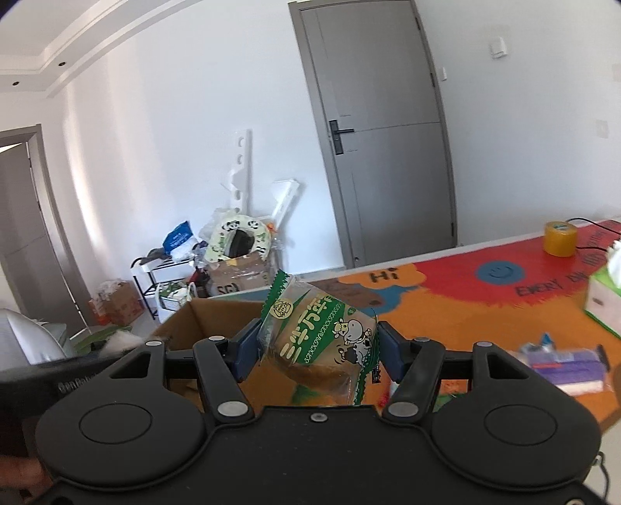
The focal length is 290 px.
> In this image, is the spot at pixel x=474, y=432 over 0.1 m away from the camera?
No.
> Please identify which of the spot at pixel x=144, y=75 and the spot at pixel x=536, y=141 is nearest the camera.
I'd say the spot at pixel x=536, y=141.
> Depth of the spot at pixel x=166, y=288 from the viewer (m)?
The depth is 1.76 m.
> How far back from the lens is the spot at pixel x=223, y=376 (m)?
Approximately 0.07 m.
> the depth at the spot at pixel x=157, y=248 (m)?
Roughly 2.04 m from the viewpoint.
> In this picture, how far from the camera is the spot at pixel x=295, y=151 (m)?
It's 1.78 m away.
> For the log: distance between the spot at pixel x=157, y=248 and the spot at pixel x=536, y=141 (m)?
Roughly 2.48 m in a straight line.
